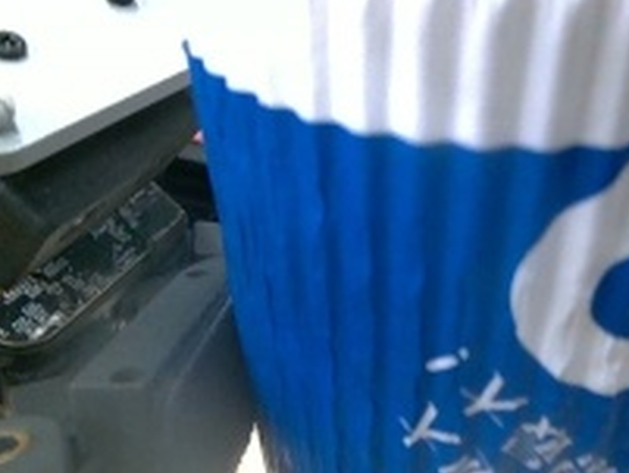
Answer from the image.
Out of the point at column 383, row 374 and the point at column 111, row 64, which is closer in? Answer: point at column 383, row 374
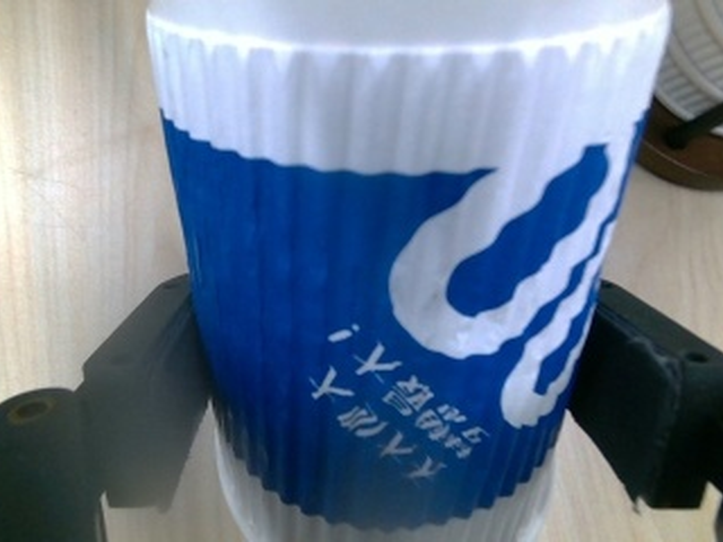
Out of the point at column 410, row 484 and the point at column 68, row 57, which is closer in? Answer: point at column 410, row 484
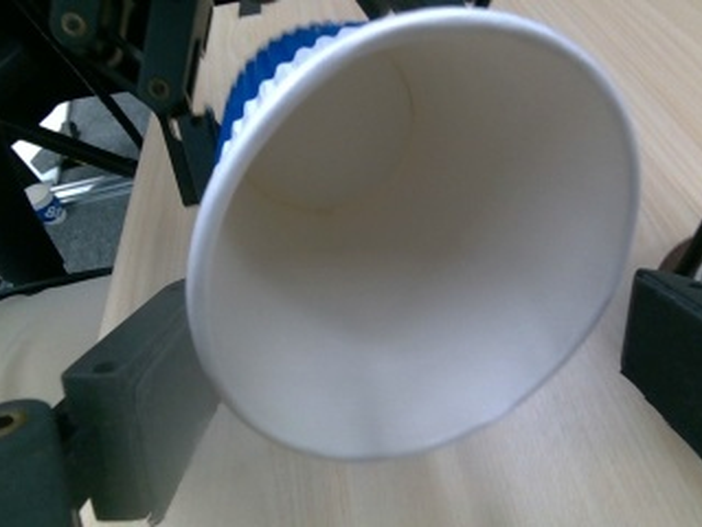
Out of the point at column 670, row 407 and the point at column 477, row 481, which is closer in? Answer: point at column 670, row 407
